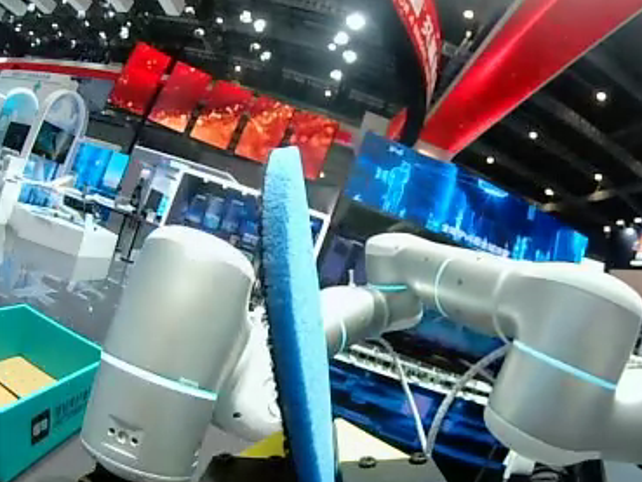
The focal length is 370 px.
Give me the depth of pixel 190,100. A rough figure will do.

6.5 m.

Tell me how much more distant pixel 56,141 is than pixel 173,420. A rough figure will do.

4.4 m.

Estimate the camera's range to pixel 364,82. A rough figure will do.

6.1 m.

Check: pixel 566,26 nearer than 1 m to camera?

No.

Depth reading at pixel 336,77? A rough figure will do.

6.2 m.

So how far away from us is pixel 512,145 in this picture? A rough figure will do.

6.3 m.

